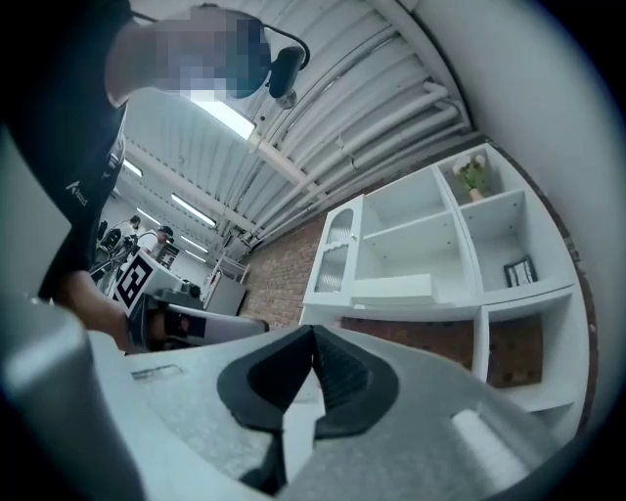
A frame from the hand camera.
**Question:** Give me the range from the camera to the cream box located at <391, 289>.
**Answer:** 0.38 m.

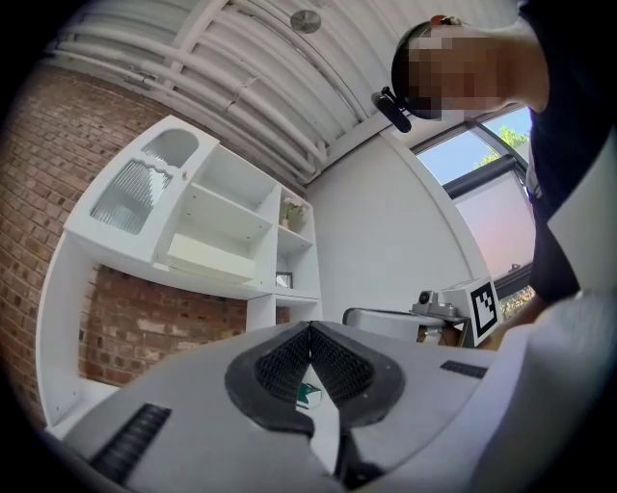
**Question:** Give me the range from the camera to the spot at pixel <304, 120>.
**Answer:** 1.31 m.

